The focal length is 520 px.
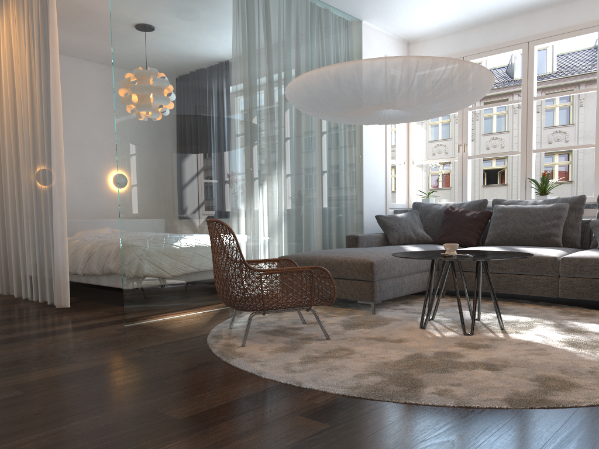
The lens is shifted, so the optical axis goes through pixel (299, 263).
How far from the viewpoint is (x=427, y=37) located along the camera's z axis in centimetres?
597

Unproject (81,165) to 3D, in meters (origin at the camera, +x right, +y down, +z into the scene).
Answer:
(-2.79, -1.25, 6.60)

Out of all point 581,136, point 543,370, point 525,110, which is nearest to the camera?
point 543,370

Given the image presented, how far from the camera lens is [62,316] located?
3.95 metres

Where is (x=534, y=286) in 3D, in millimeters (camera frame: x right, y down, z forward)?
(1783, 178, 3927)

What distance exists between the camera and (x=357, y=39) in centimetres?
540

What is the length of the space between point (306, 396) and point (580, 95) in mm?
61596

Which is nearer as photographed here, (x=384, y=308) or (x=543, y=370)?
(x=543, y=370)

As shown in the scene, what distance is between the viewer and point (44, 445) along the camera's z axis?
64.6 inches

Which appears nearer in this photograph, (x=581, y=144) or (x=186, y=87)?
(x=186, y=87)

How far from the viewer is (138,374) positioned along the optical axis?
2.40 metres

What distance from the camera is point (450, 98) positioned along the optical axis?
339 centimetres

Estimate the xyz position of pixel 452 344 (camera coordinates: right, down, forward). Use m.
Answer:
(0.83, 0.44, 2.82)

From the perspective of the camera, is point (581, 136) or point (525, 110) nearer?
point (525, 110)

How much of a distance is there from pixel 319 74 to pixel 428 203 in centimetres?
266

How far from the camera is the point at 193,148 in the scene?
12.8 feet

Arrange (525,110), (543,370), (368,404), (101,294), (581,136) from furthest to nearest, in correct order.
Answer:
(581,136) > (525,110) > (101,294) > (543,370) > (368,404)

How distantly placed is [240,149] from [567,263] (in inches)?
104

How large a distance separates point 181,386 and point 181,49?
263cm

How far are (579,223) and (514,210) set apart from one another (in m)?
0.54

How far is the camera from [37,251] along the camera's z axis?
14.2 feet

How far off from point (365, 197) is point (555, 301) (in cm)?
221

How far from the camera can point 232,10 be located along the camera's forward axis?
4128 mm
